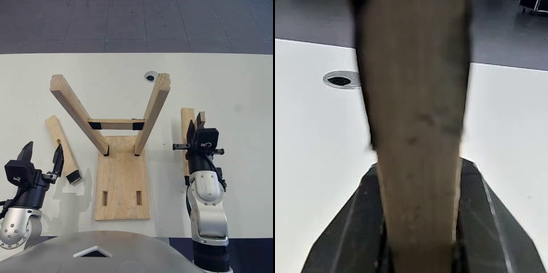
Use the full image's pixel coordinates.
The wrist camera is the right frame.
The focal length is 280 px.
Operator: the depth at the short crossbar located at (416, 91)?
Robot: Around 5.2 centimeters.
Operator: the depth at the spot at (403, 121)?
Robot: Around 5.4 centimeters.
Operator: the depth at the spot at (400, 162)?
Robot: Around 5.6 centimeters.
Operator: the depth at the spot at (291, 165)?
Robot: Around 23.1 centimeters.
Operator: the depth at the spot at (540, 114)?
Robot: Around 35.6 centimeters.
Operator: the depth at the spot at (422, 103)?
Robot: Around 5.3 centimeters.
